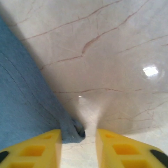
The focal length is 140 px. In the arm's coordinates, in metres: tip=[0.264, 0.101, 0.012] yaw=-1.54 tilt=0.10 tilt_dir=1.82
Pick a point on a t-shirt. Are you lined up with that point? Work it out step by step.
T-shirt: at (0, 98)
Where the gripper would land: (78, 136)
Offset right in the picture: about -0.046 m
Offset up in the picture: about 0.029 m
Picture right, in the arm's axes = (cos(yaw), sin(yaw)) = (cos(-1.54), sin(-1.54)) = (0.031, -1.000)
Picture up, in the arm's axes = (-sin(yaw), cos(yaw)) = (1.000, 0.031)
Move = offset right * picture right + offset up * picture up = -0.046 * (0.031, -1.000) + 0.029 * (1.000, 0.031) = (0.028, 0.047) m
New position = tip + move = (0.264, 0.101) + (0.028, 0.047) = (0.292, 0.148) m
Length of the move = sqrt(0.028^2 + 0.047^2) = 0.055 m
Lined up (within 0.02 m)? 0.055 >= 0.02, so no
